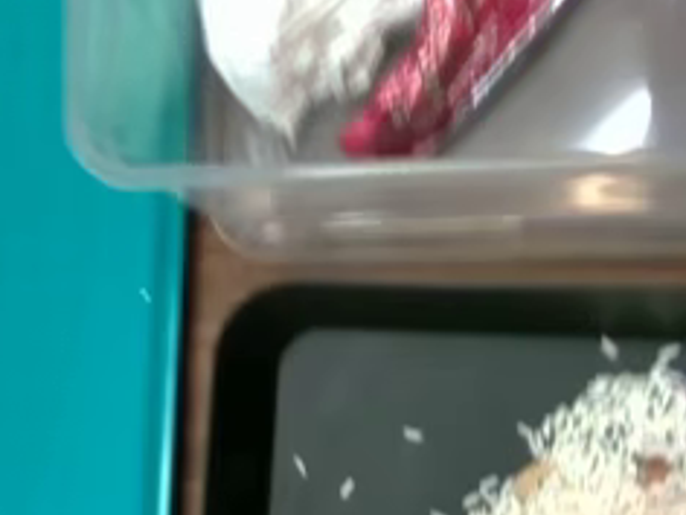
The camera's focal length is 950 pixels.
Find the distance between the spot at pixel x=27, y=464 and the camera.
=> 34.0 cm
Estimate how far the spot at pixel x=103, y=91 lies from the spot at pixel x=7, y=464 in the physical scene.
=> 16.0 cm
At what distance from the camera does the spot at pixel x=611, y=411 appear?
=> 30.4 cm
